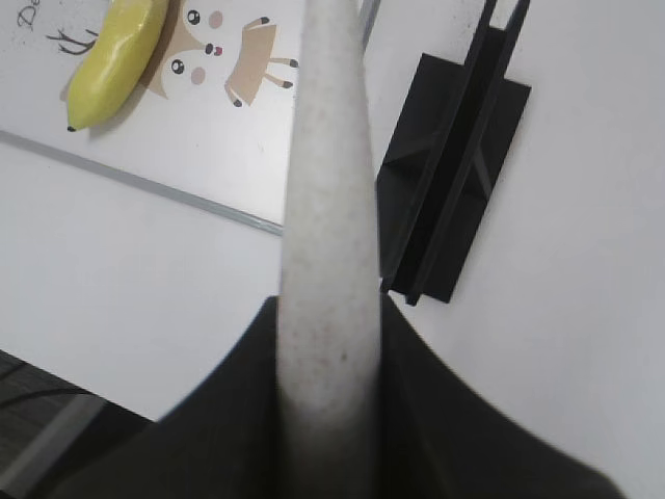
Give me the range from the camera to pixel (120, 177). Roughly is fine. About 39 cm
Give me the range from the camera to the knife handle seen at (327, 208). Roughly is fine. About 10 cm
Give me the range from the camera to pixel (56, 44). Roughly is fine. About 40 cm
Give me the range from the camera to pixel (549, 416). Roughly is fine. About 35 cm
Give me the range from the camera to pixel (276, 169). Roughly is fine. About 37 cm
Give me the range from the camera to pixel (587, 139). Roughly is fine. About 35 cm
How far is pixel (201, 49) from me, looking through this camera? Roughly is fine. About 38 cm
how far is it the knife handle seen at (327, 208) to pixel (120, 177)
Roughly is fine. About 34 cm
